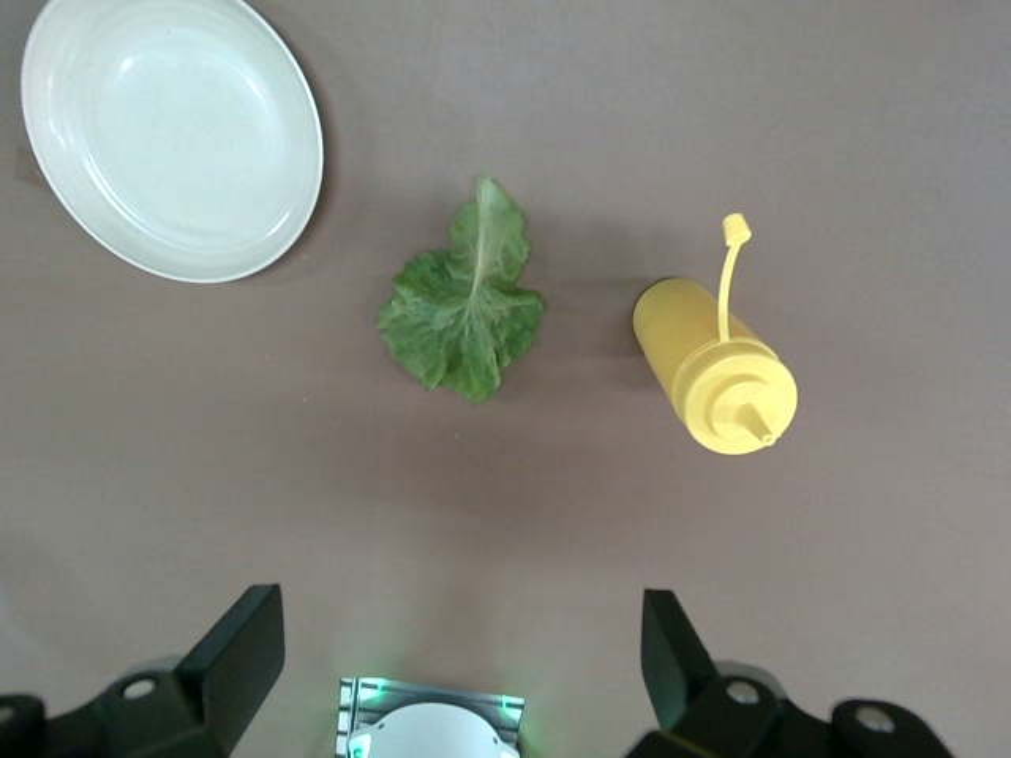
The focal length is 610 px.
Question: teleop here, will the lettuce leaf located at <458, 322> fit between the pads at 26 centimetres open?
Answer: Yes

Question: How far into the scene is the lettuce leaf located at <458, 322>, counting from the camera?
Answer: About 46.8 centimetres

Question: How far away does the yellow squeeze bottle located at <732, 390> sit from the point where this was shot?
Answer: About 32.2 centimetres

